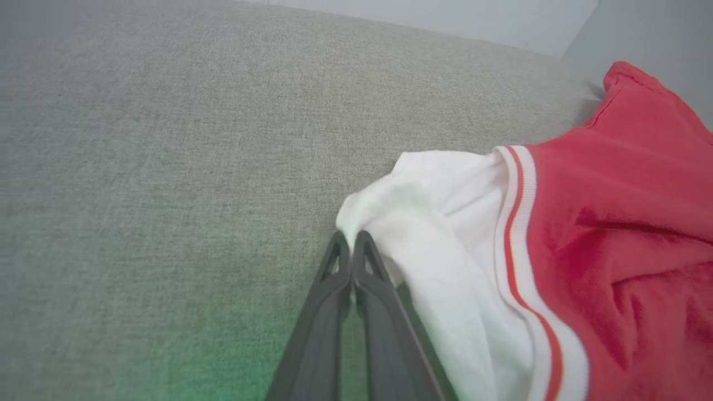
Question: what depth is the point at (497, 87) at
Tell me briefly.
Answer: The point at (497, 87) sits about 219 mm away.

Question: Less than 50 mm from the camera: is that where the point at (45, 211) is? (Y/N)
Answer: N.

Question: Where along the depth axis is the point at (315, 329), counting from the camera? Tell me briefly.
Answer: The camera is 61 mm from the point at (315, 329).

Question: Camera distance of the point at (308, 226)? Tell me briefly.
Answer: 120 mm or so.

Question: How long would a straight line from the point at (308, 226) to the point at (284, 86) be? Tell me briefly.
Answer: Straight line: 102 mm.

Question: Tell me which of the point at (170, 77) and the point at (57, 159) sits nearer to the lens. Tell me briefly.
Answer: The point at (57, 159) is nearer the lens.

Question: Estimate the camera's range to the point at (284, 86). Tell me briefly.
Answer: The camera is 174 mm from the point at (284, 86).

